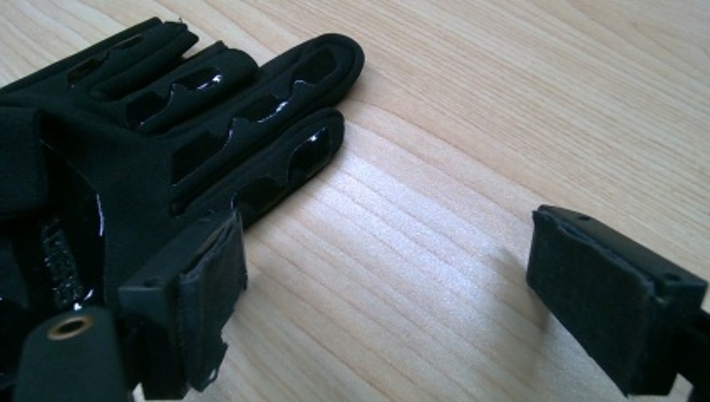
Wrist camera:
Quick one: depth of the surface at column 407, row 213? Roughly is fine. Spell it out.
Twelve centimetres.
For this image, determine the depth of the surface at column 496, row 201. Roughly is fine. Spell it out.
Twelve centimetres.
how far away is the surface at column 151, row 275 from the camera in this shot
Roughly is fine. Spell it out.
Six centimetres.
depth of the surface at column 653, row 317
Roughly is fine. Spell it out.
Six centimetres.
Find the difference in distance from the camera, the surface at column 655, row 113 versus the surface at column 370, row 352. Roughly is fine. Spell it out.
Four centimetres.
